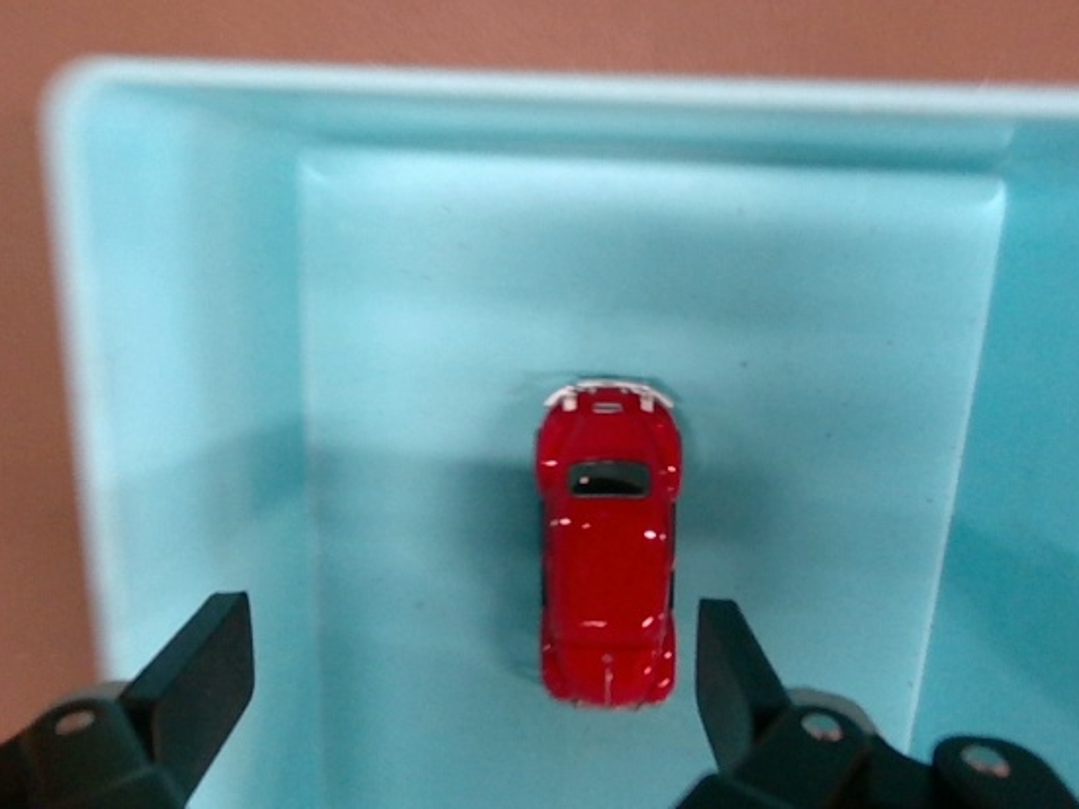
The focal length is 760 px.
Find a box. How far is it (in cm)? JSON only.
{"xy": [337, 275], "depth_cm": 24.8}
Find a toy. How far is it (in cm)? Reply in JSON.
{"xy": [608, 445], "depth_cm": 22.5}
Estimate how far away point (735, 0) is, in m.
0.220
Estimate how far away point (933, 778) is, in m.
0.098
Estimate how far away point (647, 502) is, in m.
0.220
